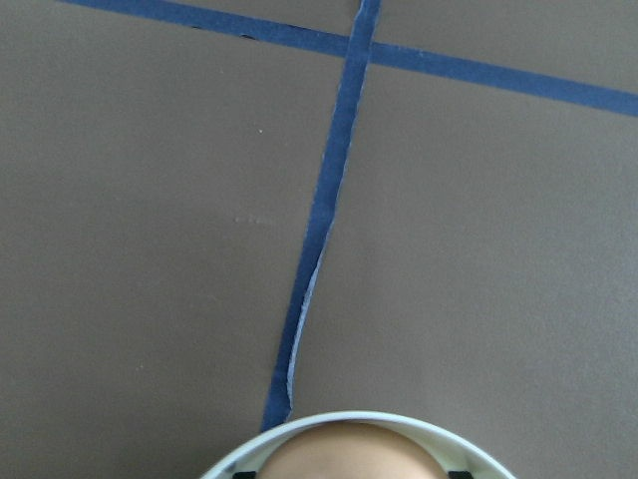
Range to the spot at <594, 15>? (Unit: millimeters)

Its depth is about 201 mm.

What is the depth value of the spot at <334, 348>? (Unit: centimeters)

It's 17.8 cm away.

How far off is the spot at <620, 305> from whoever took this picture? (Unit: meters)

About 0.181 m.

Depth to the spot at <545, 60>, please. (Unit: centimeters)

19.8 cm or so.

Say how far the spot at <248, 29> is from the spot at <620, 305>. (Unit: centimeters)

About 19.0 cm apart.

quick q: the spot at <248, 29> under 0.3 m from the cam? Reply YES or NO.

YES

